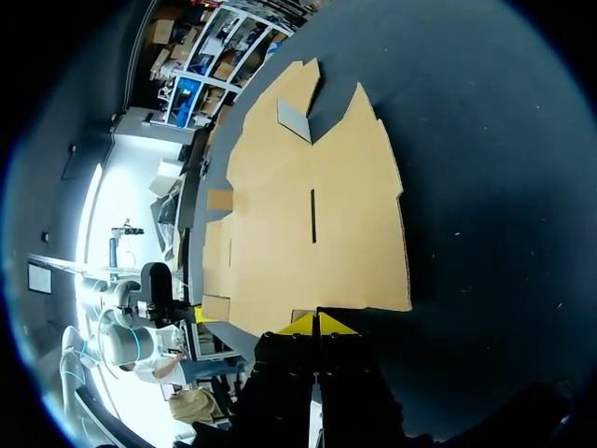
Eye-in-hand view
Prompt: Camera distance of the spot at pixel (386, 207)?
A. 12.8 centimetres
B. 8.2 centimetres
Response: B.

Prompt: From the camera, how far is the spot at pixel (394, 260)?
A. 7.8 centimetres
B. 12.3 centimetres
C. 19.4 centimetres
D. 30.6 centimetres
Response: A.

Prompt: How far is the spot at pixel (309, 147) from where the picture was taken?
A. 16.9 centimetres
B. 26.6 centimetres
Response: A.

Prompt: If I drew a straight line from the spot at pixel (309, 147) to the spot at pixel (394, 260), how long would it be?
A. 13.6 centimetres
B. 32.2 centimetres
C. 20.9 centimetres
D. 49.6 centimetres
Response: A.

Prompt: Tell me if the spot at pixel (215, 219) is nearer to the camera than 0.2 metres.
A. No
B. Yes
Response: A.

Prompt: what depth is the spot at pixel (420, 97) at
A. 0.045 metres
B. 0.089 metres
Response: B.

